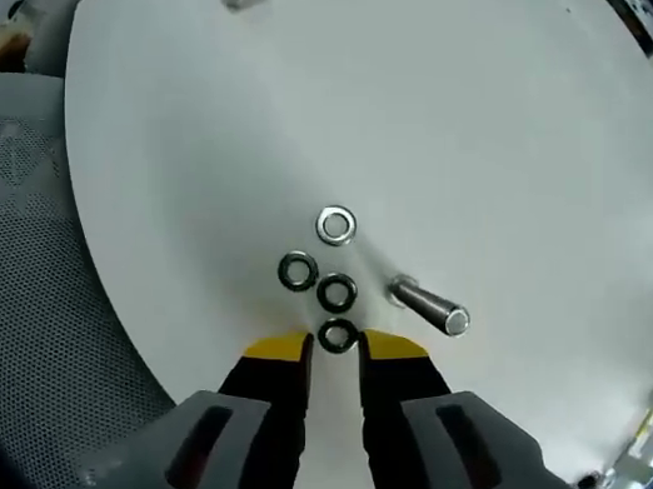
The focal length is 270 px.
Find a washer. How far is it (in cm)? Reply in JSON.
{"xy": [334, 210], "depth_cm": 12.7}
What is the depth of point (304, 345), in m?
0.093
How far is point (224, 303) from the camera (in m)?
0.123
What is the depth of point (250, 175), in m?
0.130
